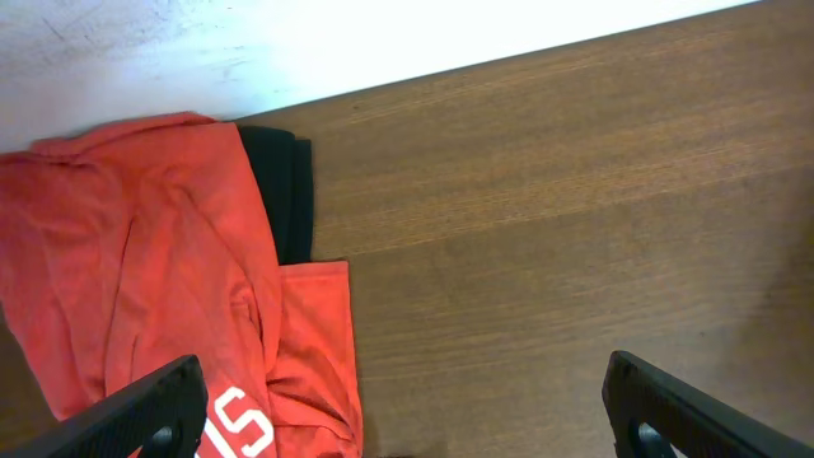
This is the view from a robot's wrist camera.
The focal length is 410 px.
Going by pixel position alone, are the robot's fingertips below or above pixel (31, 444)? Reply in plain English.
The robot's fingertips appear above pixel (31, 444) in the picture.
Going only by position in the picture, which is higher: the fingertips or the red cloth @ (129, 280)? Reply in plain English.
The red cloth @ (129, 280) is higher in the picture.
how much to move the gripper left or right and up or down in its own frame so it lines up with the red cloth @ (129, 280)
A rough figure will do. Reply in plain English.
It's 9 in left and 4 in down in the gripper's frame.
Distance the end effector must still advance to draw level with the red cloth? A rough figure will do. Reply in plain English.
8 in.
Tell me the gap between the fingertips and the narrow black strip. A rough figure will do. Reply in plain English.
My estimate: 12 in.
